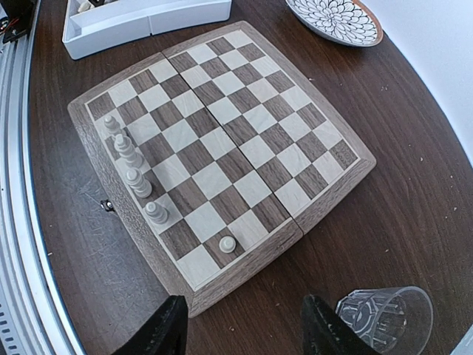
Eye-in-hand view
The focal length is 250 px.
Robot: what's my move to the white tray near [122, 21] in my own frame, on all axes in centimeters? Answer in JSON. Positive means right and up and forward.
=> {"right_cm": -17.3, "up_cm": 17.5, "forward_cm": 29.0}
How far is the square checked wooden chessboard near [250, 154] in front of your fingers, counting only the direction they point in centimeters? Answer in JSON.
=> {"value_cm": 19.0}
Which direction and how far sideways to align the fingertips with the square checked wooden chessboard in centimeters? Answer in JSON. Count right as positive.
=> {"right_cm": 0.8}
